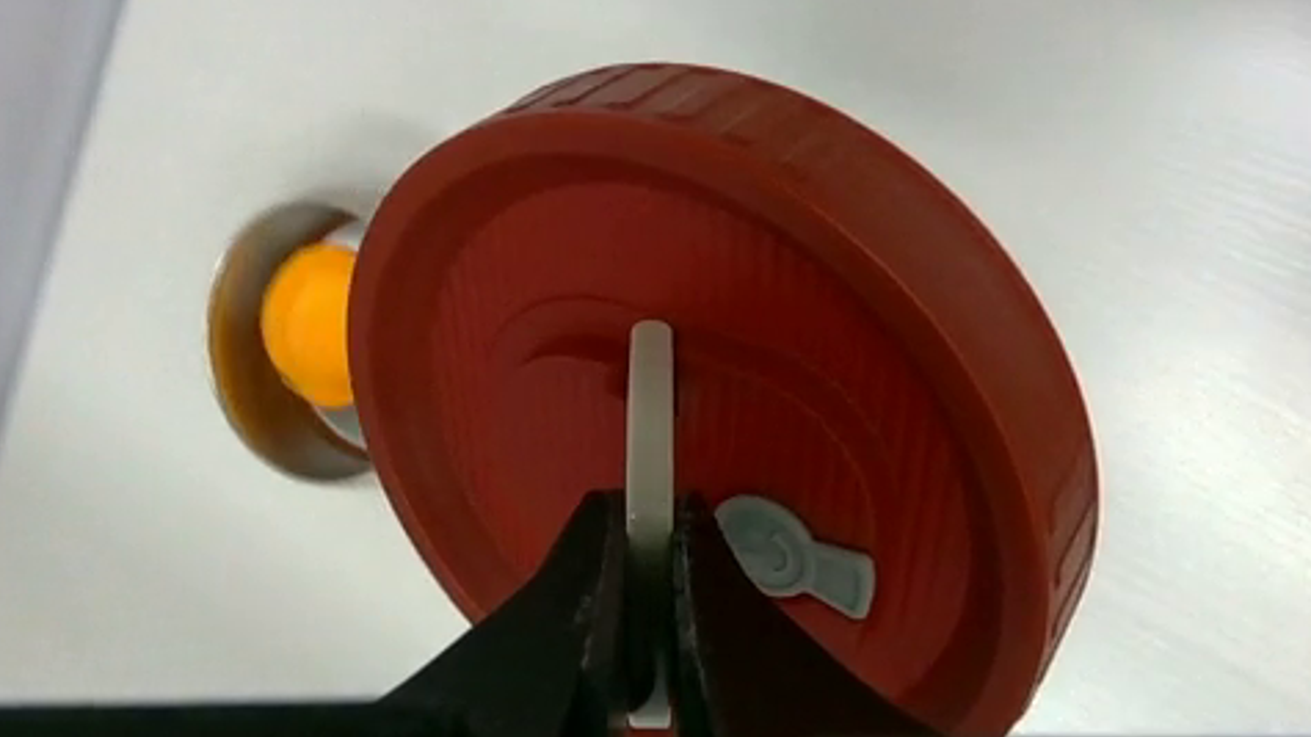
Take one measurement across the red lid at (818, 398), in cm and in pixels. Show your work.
Physical size ~ 10.6 cm
Edges: (353, 282), (1095, 467)
Size in pixels = sqrt((1095 - 353)**2 + (467 - 282)**2) = 765 px
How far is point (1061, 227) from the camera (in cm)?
35.5
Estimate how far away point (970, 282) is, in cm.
12.7
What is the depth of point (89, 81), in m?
0.51
